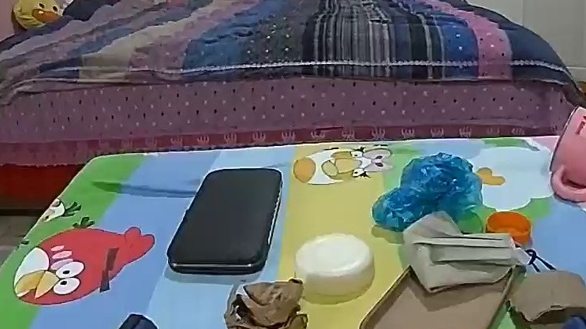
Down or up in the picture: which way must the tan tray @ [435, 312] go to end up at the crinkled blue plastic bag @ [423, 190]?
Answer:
Up
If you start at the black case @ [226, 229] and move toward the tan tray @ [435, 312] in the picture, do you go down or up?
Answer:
Down
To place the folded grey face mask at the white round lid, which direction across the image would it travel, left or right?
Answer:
Left
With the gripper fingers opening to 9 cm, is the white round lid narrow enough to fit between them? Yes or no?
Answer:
Yes
